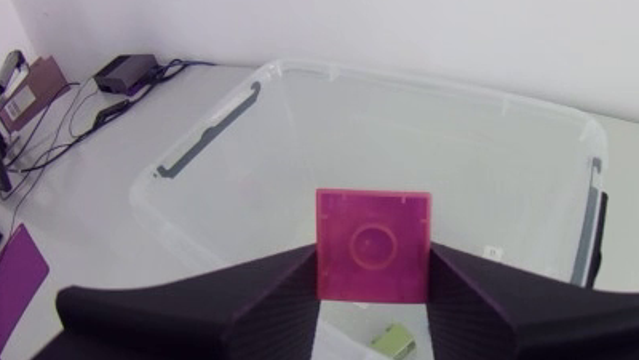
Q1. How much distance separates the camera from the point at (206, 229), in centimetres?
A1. 31.1

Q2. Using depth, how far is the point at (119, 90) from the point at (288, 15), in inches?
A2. 22.3

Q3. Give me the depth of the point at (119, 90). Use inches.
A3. 34.3

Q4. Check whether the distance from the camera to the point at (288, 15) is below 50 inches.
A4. Yes

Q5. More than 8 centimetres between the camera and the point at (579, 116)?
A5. Yes

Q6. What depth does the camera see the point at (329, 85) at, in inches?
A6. 11.8

